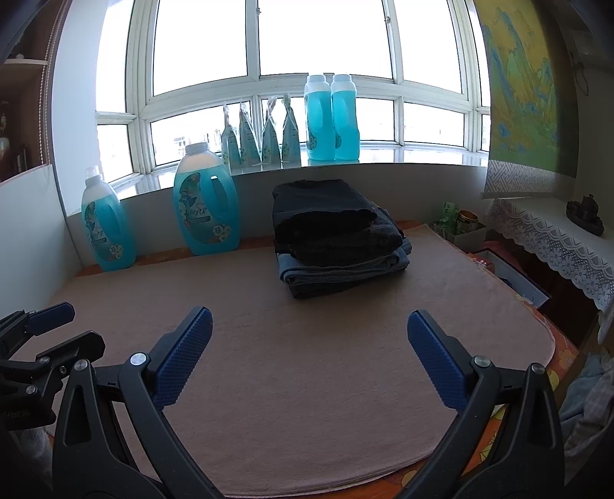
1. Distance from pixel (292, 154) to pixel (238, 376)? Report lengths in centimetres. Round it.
It comes to 62 centimetres.
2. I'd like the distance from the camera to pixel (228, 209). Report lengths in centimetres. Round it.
It's roughly 53 centimetres from the lens.
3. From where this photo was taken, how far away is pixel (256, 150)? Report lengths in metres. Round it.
Approximately 0.69 metres.
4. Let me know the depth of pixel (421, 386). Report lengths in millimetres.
219 millimetres.
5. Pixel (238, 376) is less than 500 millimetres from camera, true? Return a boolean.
true
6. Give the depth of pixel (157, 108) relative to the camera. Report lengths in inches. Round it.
Looks like 38 inches.
